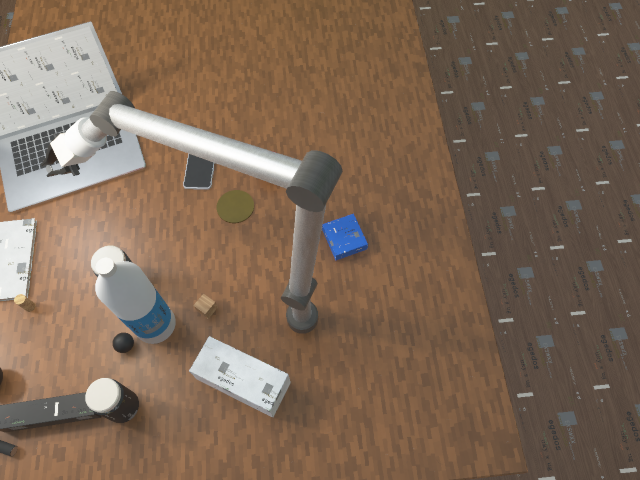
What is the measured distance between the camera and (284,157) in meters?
0.718

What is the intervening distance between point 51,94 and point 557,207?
192.2cm

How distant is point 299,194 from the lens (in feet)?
2.240

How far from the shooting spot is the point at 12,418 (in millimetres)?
1102

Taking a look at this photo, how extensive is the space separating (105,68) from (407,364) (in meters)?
1.034

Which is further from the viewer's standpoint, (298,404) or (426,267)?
(426,267)

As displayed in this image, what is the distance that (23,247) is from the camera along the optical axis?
129.7 cm

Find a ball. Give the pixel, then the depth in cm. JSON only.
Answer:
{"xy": [123, 342], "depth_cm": 116.4}

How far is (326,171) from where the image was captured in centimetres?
67.9

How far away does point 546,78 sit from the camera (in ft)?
8.740

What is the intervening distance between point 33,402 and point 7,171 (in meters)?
0.598

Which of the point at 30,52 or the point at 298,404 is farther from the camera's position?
the point at 30,52

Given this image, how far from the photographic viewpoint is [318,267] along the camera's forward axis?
1279mm

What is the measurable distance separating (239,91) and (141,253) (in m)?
0.517

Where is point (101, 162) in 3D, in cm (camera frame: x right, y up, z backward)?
(-54.2, 19.2, -140.0)

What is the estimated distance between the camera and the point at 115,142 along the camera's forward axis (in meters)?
1.427

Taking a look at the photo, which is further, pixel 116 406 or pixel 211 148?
pixel 116 406

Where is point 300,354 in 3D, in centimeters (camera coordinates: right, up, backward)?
(-4.1, -24.1, -119.0)
